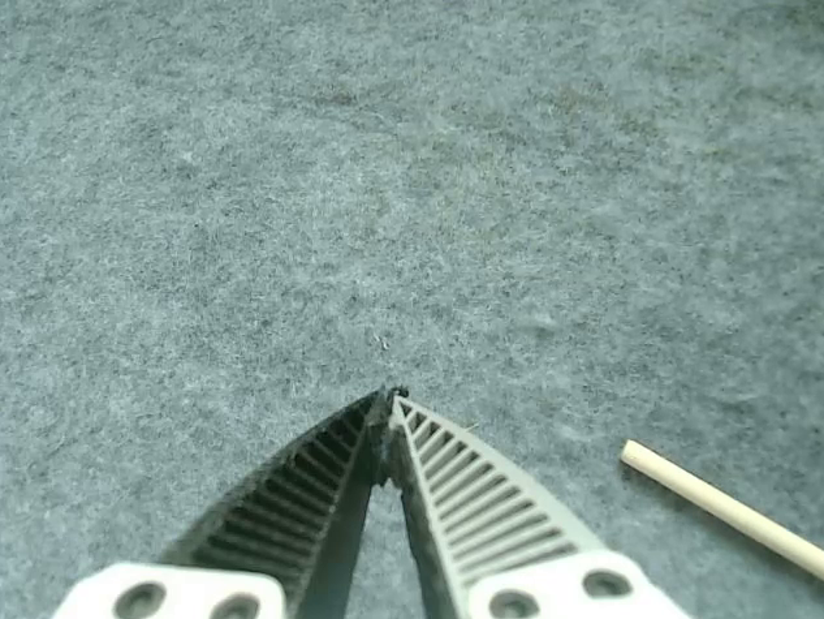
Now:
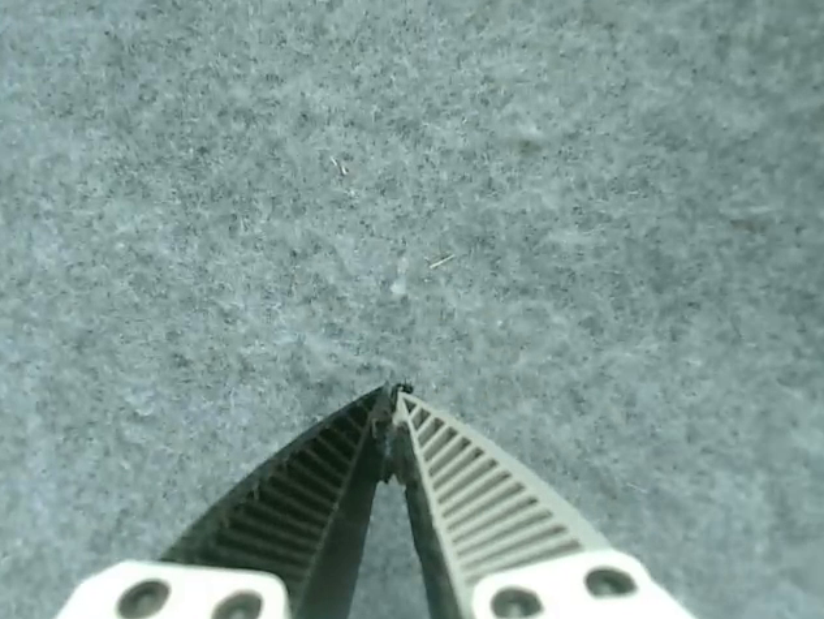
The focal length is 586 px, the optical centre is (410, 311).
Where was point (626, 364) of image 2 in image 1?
[634, 531]
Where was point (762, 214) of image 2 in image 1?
[747, 397]
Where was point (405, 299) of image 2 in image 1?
hidden
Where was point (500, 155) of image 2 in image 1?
[515, 337]
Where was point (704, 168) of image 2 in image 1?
[693, 355]
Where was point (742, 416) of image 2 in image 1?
[744, 586]
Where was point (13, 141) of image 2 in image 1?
[105, 309]
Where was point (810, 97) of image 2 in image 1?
[781, 297]
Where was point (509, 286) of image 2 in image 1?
[525, 452]
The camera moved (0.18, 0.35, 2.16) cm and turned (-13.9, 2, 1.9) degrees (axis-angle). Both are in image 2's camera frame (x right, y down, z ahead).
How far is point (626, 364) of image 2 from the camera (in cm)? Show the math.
Same point in image 1: (634, 531)
Lens distortion: small
With the camera's turn undone = (634, 531) rotated by (13.9, -2, -1.9) degrees = (603, 371)
Disparity in x = 603 - 626 = -23 px
Pixels from centre = 603 - 410 = 193 px
Depth = (focal length * move right - pixels from centre * move ahead) / disparity = (586 * 0.18 - 193 * 2.16) / (-23) = (105.48 - 416.88) / (-23) = -311.4 / (-23) = 13.5 cm
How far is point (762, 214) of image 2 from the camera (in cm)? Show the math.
Same point in image 1: (747, 397)
Lens distortion: small
With the camera's turn undone = (747, 397) rotated by (13.9, -2, -1.9) degrees = (719, 243)
Disparity in x = 719 - 762 = -43 px
Pixels from centre = 719 - 410 = 309 px
Depth = (focal length * move right - pixels from centre * move ahead) / disparity = (586 * 0.18 - 309 * 2.16) / (-43) = (105.48 - 667.44) / (-43) = -561.96 / (-43) = 13.1 cm
